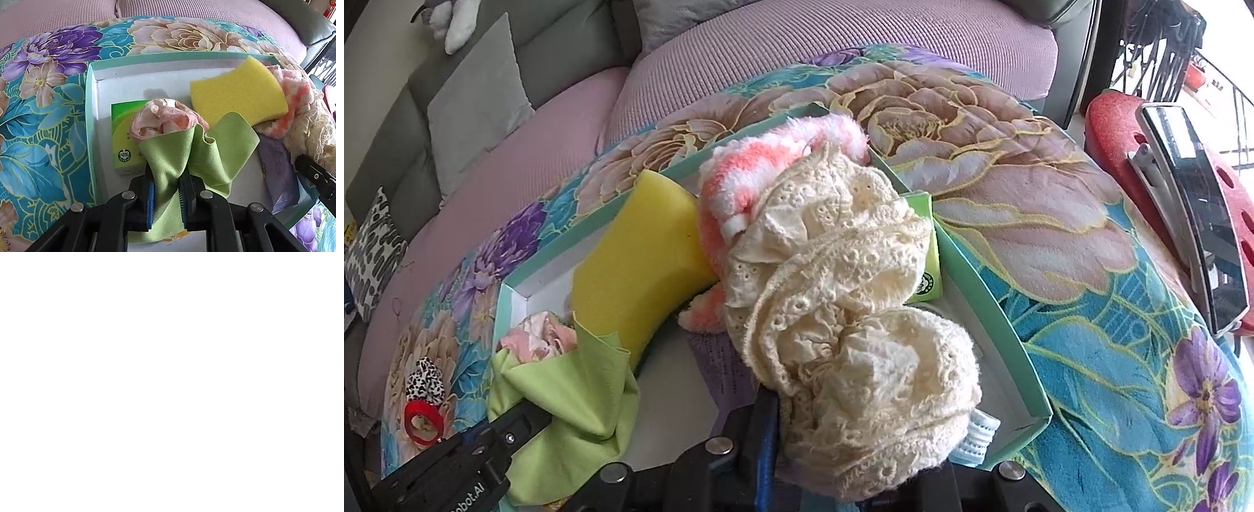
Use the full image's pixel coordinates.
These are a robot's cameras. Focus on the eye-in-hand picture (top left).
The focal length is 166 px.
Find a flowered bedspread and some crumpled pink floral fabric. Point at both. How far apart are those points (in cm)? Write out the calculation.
Flowered bedspread: at (30, 124), depth: about 14.8 cm
Crumpled pink floral fabric: at (162, 118), depth: about 11.1 cm
Difference across the image: about 15.8 cm
Depth difference = 14.8 - 11.1 = 3.7 cm
Total distance = sqrt(difference across the image^2 + depth difference^2) = sqrt(15.8^2 + 3.7^2) = 16.2 cm
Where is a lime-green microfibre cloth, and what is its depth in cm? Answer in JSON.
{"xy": [173, 159], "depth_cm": 9.4}
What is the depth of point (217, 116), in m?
0.14
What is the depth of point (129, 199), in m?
0.07
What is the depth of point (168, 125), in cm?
10.8
